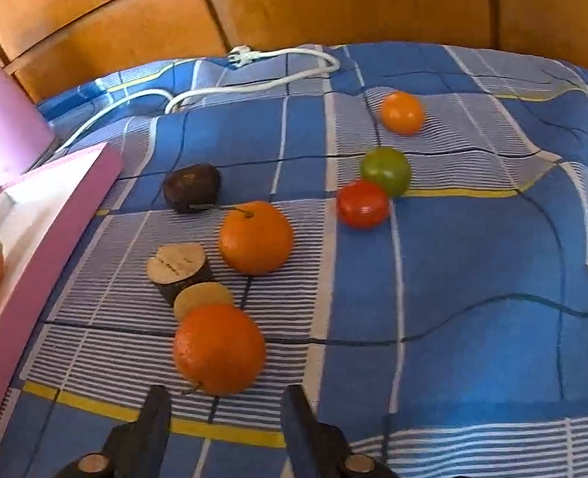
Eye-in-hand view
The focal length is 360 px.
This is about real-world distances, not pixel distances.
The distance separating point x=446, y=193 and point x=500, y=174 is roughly 51 mm.
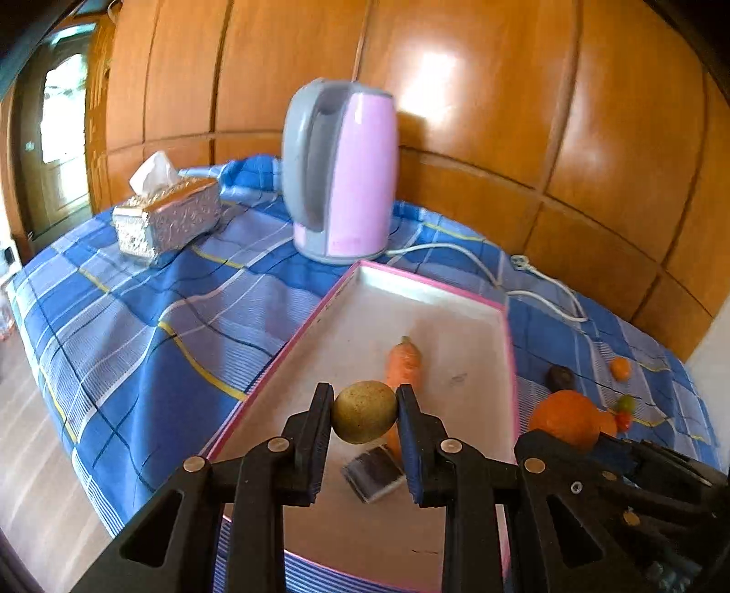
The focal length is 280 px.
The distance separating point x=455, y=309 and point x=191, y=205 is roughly 405 mm.
